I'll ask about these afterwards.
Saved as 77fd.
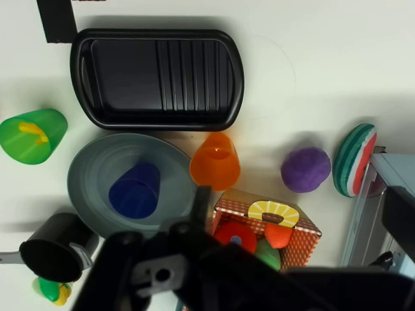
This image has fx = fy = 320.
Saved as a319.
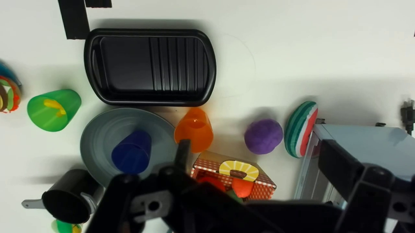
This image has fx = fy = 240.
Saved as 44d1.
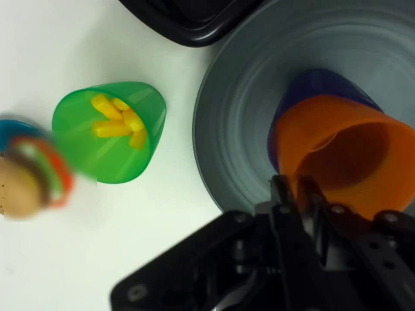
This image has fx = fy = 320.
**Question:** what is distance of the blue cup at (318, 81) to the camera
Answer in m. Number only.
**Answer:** 0.238

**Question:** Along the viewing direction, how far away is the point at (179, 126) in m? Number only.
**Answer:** 0.315

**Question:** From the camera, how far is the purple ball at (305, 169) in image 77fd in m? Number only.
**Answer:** 0.486

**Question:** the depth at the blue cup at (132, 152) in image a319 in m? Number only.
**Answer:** 0.476

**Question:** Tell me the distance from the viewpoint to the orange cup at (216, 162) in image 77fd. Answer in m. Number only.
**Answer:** 0.549

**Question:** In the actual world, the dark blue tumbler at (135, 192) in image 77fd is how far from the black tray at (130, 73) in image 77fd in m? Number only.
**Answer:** 0.184

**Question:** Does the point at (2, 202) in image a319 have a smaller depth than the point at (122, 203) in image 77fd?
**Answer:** no

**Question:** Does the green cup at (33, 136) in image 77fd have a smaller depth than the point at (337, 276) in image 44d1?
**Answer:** no

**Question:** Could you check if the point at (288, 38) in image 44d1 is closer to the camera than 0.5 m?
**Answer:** yes

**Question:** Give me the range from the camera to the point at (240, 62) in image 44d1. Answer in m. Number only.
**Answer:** 0.256

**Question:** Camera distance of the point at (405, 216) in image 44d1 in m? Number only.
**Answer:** 0.115

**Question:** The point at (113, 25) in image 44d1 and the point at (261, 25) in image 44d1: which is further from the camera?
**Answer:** point at (113, 25) in image 44d1

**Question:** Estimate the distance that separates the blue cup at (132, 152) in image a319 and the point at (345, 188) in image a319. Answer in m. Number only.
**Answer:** 0.415

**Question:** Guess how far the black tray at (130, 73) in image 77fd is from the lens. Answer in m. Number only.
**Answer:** 0.510

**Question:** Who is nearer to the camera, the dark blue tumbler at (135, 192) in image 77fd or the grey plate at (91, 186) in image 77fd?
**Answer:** dark blue tumbler

